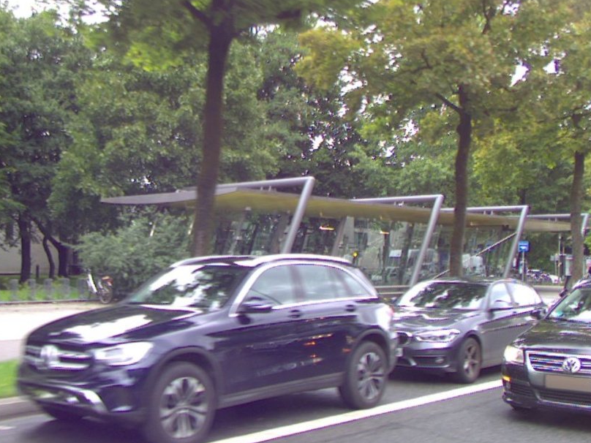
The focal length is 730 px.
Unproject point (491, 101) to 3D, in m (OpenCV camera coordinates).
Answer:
(4.01, -2.44, 16.88)

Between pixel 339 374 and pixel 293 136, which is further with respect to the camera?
pixel 293 136

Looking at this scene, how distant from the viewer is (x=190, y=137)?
28.7 m

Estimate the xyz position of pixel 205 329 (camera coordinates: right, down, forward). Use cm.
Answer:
(-78, 90, 626)

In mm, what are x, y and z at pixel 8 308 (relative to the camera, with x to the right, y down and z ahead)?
(-7332, 2141, 17610)

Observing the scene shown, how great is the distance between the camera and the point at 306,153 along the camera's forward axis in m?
53.5

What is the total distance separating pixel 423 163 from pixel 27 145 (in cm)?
2300

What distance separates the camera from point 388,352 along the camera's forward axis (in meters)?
10.3

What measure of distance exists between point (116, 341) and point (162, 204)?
763 inches

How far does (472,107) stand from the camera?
1694 cm

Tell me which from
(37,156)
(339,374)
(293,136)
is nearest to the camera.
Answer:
(339,374)

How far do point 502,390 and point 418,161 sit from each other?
117 ft

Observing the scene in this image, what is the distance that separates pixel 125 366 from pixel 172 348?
0.41 metres

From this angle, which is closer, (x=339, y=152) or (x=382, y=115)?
(x=382, y=115)

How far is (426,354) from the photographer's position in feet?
33.7

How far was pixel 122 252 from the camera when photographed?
70.2 feet

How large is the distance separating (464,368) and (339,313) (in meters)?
3.06

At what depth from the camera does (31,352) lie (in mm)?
6194

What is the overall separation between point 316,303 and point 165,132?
2040 cm

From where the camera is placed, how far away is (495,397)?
9.07 metres

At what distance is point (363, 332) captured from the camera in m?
8.03

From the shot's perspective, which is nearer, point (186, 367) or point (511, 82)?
point (186, 367)

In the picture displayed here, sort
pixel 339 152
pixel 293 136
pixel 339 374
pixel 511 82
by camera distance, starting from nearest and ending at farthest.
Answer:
1. pixel 339 374
2. pixel 511 82
3. pixel 293 136
4. pixel 339 152
